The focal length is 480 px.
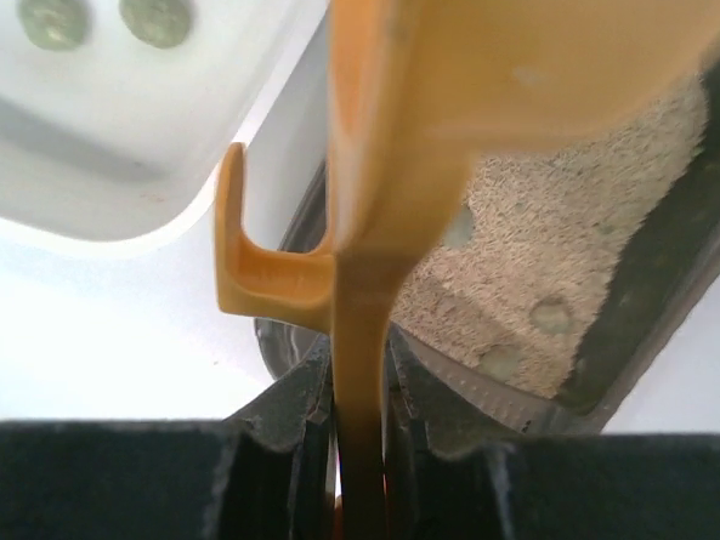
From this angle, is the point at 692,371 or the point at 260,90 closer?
the point at 260,90

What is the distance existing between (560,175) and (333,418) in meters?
0.323

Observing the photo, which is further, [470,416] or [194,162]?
[194,162]

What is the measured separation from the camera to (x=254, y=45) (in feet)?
0.953

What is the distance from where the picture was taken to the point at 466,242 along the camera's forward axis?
0.341 meters

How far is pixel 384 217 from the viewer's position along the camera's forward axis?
0.087 m

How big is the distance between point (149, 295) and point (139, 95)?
123 millimetres

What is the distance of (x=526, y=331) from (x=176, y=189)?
0.272 metres

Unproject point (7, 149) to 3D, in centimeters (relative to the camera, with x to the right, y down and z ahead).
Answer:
(-19.8, -6.7, 26.8)

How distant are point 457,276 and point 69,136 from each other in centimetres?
26.3

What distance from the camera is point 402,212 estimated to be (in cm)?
8.6

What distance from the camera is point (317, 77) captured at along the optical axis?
30.5 cm

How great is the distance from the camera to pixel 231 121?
0.286m

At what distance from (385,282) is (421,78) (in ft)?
0.120

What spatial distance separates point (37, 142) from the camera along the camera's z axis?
0.900 ft

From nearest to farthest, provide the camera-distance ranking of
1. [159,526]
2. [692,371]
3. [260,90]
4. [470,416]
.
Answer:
1. [159,526]
2. [470,416]
3. [260,90]
4. [692,371]

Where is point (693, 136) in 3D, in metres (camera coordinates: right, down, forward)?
(0.254, -0.102, 0.355)

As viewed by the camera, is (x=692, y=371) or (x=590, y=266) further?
(x=692, y=371)

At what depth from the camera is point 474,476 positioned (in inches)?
1.55

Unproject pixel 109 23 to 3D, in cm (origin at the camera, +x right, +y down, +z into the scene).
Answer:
(-14.3, -14.1, 27.3)

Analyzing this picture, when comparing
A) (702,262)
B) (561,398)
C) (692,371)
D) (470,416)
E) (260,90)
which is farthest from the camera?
(692,371)

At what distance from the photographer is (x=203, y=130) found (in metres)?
0.293

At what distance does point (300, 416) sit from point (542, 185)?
12.72 inches
